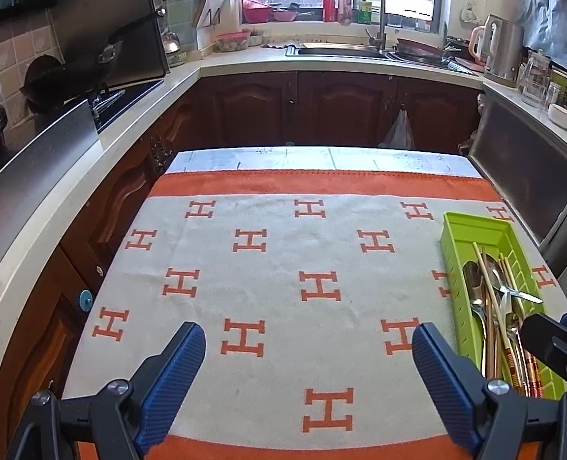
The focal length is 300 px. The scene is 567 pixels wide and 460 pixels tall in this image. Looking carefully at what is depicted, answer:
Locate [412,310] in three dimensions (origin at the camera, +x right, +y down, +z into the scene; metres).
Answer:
(0.149, 0.094, 0.321)

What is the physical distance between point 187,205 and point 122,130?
0.766ft

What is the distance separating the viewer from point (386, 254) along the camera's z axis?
0.389m

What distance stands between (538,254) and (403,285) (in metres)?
0.273

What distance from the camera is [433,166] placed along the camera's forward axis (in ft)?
1.857

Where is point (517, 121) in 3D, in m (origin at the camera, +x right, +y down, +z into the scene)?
(0.762, -0.372, 0.736)

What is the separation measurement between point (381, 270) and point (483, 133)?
97.3cm

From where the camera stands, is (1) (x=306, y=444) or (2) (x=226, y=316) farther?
(2) (x=226, y=316)

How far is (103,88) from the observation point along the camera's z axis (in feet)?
2.174

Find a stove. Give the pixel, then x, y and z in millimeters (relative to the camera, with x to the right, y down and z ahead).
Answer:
[121, 97], at (-479, -386, 731)

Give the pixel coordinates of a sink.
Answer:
[342, 50]

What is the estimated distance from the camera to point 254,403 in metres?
0.254

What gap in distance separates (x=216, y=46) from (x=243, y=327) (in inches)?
50.28

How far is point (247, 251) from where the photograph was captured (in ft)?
1.324

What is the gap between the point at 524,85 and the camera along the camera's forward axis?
75.3 centimetres

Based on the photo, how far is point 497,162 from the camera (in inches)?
34.55

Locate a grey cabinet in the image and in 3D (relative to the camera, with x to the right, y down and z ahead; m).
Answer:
(539, 186), at (0.758, -0.141, 0.661)

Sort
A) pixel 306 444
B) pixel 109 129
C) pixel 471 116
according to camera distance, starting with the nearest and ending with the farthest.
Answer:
1. pixel 306 444
2. pixel 109 129
3. pixel 471 116

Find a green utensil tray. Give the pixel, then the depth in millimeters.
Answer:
[466, 230], 386 millimeters

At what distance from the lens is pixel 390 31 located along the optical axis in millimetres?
1233

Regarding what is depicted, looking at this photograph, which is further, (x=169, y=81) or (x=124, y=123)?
(x=169, y=81)
